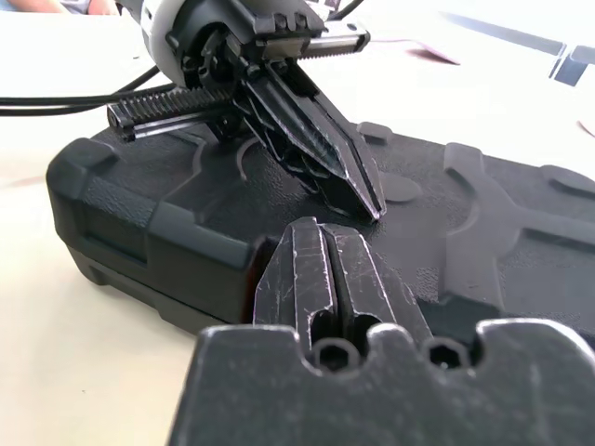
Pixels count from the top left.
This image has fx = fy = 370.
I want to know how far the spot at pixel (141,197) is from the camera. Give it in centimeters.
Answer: 12.7cm
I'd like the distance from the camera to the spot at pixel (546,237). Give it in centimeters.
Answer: 14.9cm
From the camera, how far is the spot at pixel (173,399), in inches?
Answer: 5.2in
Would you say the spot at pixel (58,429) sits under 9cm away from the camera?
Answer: No
